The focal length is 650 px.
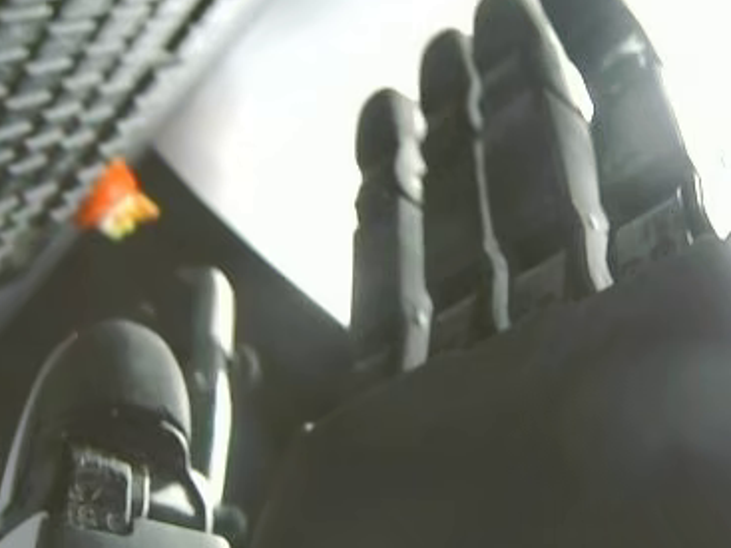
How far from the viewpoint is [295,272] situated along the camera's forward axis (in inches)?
24.30

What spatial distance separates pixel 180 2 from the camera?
23.8 cm

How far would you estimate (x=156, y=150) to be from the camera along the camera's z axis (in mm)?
598

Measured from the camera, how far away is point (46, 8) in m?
0.193

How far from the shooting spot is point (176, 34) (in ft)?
0.873

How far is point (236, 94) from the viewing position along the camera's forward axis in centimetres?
54.0

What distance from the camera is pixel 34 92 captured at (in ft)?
0.769

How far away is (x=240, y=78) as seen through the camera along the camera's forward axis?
1.737 ft
